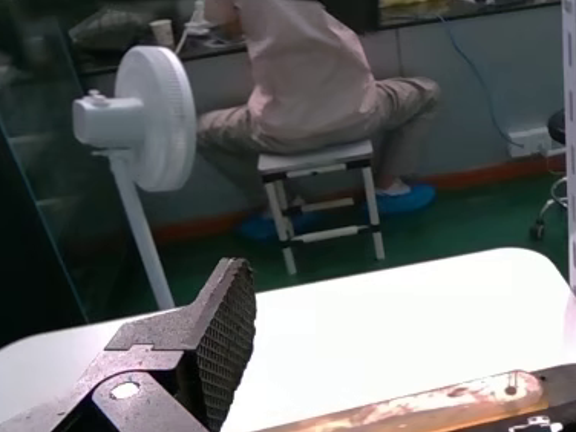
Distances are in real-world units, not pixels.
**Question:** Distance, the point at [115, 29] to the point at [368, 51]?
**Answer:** Straight line: 91 cm.

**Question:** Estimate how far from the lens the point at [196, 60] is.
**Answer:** Depth: 241 cm.

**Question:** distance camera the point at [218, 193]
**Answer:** Around 268 cm.

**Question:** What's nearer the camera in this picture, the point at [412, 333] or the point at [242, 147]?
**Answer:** The point at [412, 333] sits closer.

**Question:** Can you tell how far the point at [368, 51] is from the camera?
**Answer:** The depth is 243 cm.

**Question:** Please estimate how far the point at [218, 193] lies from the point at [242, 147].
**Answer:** Estimated: 38 cm.

